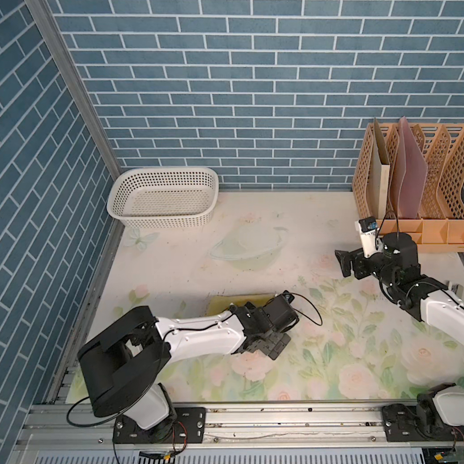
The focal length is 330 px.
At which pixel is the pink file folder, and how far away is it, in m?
(409, 168), 0.937 m
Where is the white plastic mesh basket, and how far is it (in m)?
(144, 198), 1.205 m
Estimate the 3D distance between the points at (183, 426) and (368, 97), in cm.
99.4
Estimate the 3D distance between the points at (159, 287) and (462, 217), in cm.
98.7
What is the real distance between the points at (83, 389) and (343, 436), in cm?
62.9
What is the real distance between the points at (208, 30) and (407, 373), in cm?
100.5
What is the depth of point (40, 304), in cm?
80.7
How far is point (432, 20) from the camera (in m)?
0.823
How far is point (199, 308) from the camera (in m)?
0.942
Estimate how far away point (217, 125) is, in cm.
105.9
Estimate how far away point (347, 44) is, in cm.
86.7
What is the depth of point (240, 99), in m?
0.986
